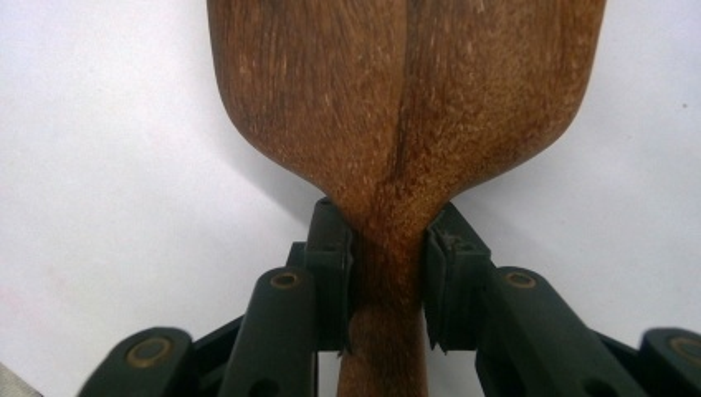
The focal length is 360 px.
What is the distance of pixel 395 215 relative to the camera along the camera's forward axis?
77 mm

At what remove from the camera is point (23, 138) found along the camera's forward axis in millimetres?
116

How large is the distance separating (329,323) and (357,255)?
0.053 ft

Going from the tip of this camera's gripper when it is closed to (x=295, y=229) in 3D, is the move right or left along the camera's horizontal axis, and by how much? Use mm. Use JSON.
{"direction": "left", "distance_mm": 26}

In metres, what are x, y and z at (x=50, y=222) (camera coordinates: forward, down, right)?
(0.117, 0.008, -0.098)

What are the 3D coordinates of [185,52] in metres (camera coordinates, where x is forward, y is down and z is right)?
(0.112, -0.046, -0.051)

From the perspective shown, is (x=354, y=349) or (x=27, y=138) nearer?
(x=354, y=349)

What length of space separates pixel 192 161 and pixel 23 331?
81 mm

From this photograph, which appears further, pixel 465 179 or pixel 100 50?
pixel 100 50

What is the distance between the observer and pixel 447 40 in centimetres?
6.7

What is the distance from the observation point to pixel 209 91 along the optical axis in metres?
0.112

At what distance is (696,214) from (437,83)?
97mm

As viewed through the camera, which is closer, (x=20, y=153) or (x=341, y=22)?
(x=341, y=22)

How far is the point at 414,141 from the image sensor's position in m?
0.072

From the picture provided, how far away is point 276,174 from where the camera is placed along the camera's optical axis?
11.2 centimetres

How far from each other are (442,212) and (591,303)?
6.4 centimetres

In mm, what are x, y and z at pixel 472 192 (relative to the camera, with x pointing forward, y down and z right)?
(110, -2, 37)

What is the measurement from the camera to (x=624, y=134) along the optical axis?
0.347 feet

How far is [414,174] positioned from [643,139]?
81 millimetres

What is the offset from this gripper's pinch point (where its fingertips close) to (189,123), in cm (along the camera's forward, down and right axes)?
(0.1, -3.0, -5.9)

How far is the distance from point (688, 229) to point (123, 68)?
18.0cm

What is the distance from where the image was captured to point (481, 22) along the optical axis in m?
0.066

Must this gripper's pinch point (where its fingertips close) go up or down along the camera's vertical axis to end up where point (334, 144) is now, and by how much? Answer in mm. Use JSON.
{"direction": "up", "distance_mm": 18}

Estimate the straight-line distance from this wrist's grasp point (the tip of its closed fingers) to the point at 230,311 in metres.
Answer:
0.056

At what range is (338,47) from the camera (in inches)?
2.71
